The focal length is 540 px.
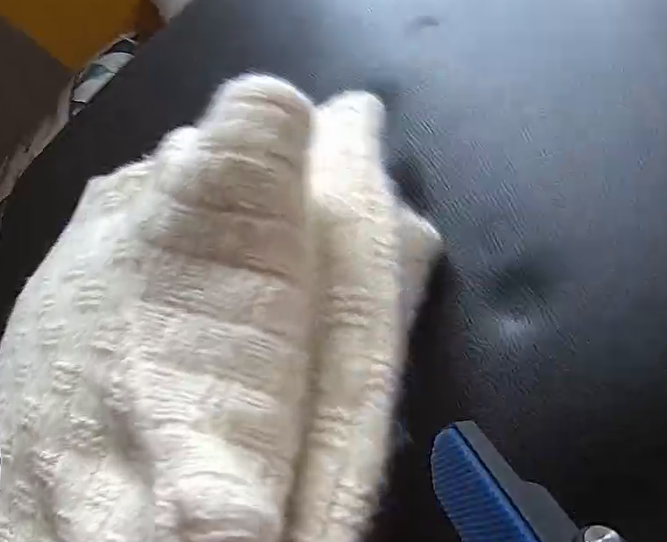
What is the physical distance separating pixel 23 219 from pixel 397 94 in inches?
20.26

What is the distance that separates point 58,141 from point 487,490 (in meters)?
0.675

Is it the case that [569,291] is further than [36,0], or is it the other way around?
[36,0]

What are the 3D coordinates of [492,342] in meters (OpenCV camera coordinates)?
(0.059, 0.026, 0.190)

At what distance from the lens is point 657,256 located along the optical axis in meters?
0.163

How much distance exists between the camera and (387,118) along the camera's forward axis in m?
0.269

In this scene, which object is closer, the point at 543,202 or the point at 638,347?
the point at 638,347

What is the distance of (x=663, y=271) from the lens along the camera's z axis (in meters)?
0.159

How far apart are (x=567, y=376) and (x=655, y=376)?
0.103 feet

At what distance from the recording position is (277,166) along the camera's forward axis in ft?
0.533

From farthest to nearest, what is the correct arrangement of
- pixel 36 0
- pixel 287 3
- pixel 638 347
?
pixel 36 0
pixel 287 3
pixel 638 347

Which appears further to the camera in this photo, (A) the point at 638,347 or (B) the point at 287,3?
(B) the point at 287,3

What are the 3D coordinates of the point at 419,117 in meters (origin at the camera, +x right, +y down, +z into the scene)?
(0.044, -0.074, 0.255)

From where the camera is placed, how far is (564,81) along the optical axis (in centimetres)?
21.2

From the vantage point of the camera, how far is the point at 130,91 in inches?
20.23

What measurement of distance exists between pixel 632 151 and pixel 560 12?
8.8cm

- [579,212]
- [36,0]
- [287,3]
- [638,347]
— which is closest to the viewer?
[638,347]

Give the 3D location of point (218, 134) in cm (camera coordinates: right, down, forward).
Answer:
(-3.4, -4.2, 15.9)

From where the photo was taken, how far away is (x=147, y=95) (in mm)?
478

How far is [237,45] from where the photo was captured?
404mm

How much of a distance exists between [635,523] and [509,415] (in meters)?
0.060

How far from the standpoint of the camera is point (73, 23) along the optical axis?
956mm

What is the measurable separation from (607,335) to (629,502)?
0.180 feet
